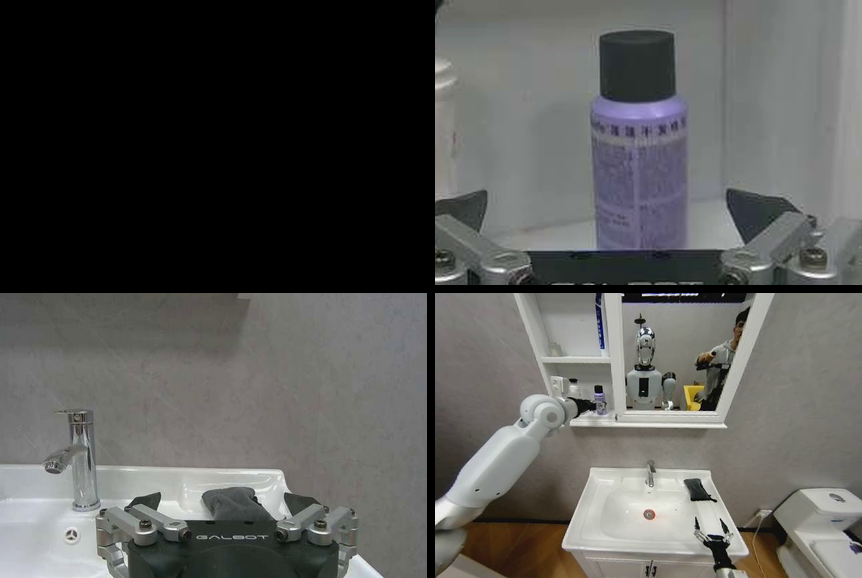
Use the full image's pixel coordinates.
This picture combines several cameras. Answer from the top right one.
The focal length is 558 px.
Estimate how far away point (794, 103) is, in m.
0.263
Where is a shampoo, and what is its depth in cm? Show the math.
Location: (639, 140)
Opposite edges: (592, 140), (686, 140)
Apparent size = 686 − 592 = 94 px
Physical size ≈ 4.3 cm
Depth = focal length × physical size ÷ apparent size = 558 × 4.3 ÷ 94 = 25.5 cm
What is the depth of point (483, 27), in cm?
29.9
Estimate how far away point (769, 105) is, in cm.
28.8
